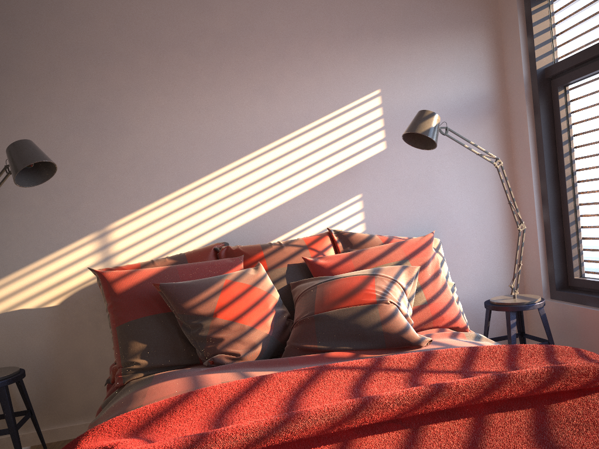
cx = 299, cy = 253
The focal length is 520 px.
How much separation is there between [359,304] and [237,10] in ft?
6.54

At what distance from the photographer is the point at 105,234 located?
9.85 ft

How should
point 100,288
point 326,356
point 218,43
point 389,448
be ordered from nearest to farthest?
1. point 389,448
2. point 326,356
3. point 100,288
4. point 218,43

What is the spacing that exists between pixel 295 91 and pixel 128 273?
59.5 inches

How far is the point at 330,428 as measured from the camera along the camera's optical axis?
120 centimetres

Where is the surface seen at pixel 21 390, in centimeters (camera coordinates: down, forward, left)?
(75, 281, 151)

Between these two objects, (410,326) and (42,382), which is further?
(42,382)

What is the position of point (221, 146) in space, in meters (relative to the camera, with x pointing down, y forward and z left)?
(-0.64, 3.11, 0.47)

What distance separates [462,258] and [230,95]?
1813 mm

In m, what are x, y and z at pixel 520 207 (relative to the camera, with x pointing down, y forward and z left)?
(-0.30, 3.44, -1.47)

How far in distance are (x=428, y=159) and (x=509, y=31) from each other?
97cm

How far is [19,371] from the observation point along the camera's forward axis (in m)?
2.71

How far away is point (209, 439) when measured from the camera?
3.78 ft

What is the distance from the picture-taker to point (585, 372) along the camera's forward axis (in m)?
1.34

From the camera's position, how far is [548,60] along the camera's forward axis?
3210mm

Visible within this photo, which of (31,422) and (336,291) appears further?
(31,422)

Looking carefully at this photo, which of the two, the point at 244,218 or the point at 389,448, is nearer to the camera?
the point at 389,448

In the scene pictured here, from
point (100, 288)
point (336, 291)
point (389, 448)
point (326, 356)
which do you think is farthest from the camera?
point (100, 288)

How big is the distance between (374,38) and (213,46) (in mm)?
1001

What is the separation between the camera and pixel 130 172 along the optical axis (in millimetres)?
3017

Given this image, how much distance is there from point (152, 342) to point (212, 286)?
1.18ft

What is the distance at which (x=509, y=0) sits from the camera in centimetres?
329

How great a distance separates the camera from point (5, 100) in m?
2.88
